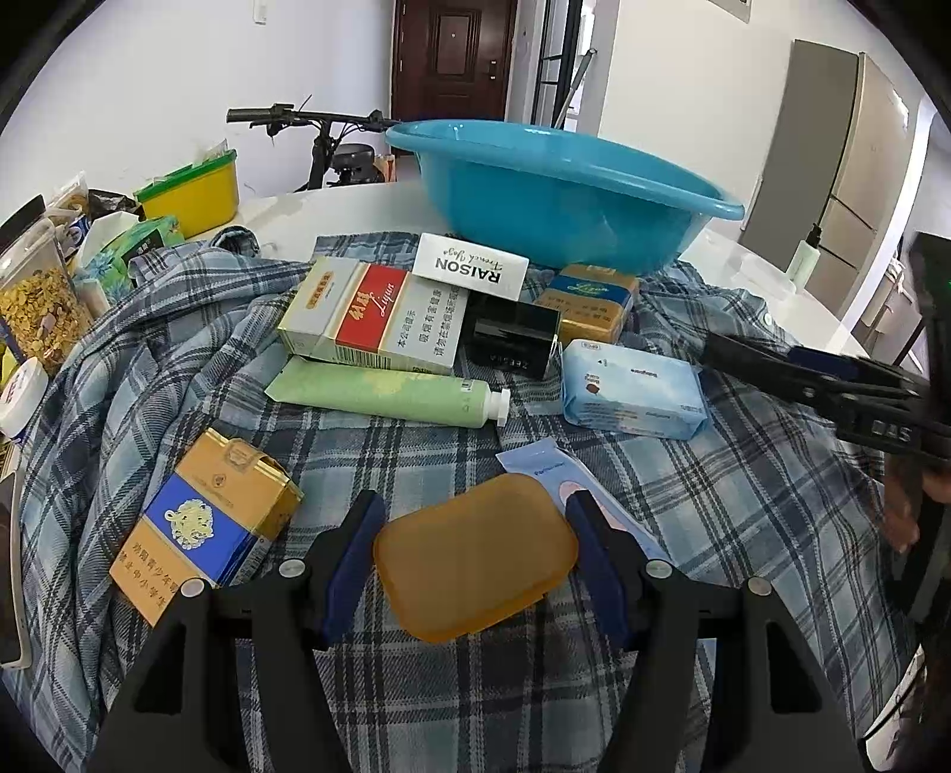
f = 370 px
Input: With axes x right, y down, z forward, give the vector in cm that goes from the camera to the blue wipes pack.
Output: (7.7, -0.5, 16.5)
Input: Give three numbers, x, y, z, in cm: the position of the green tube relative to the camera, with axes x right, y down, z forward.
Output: (-3.9, -0.4, 16.0)
